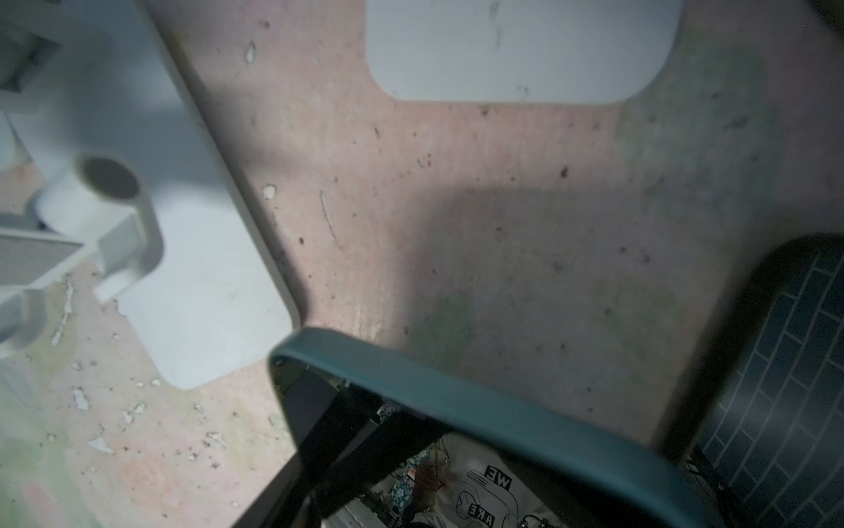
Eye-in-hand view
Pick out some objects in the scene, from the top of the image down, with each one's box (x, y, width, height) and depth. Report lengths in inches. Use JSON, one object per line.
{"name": "white plastic stand", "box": [9, 0, 290, 389], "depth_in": 4.0}
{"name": "white plastic stand", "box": [366, 0, 316, 104], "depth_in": 2.5}

